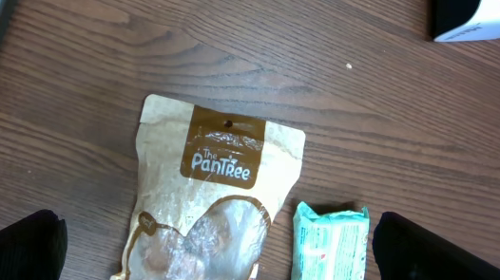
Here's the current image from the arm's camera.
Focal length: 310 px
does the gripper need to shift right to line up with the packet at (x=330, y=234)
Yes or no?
Yes
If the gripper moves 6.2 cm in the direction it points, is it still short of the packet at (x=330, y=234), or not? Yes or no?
Yes
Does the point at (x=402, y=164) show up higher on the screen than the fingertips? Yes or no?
Yes
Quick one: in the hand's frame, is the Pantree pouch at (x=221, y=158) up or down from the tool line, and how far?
Down 77 mm
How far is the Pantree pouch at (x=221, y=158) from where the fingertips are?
175 mm
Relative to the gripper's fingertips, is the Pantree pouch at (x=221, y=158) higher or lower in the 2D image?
Higher
